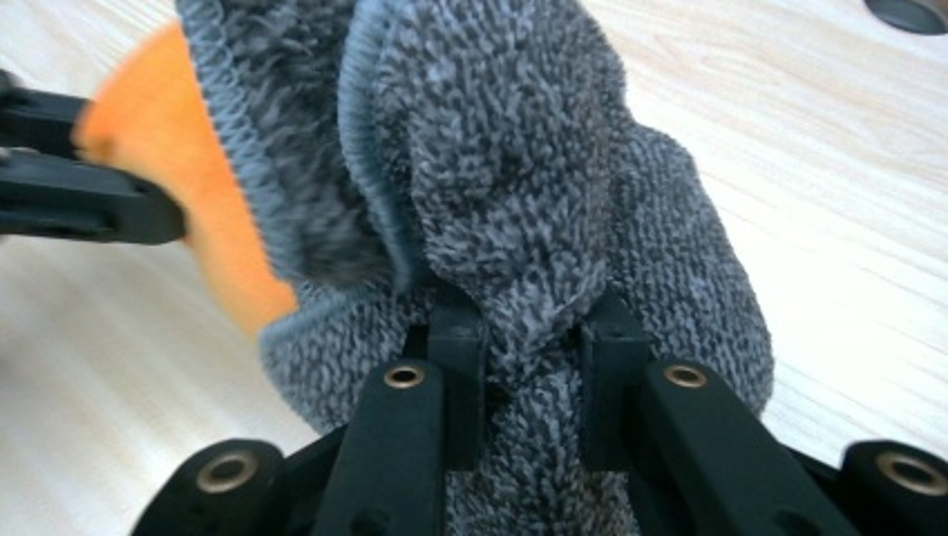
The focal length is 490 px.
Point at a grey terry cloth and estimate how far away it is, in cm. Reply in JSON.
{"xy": [439, 148], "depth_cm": 6.6}
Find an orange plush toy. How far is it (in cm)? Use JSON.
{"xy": [144, 135], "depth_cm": 11.8}
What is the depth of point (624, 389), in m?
0.074
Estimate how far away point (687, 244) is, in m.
0.092
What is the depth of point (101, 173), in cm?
11.8
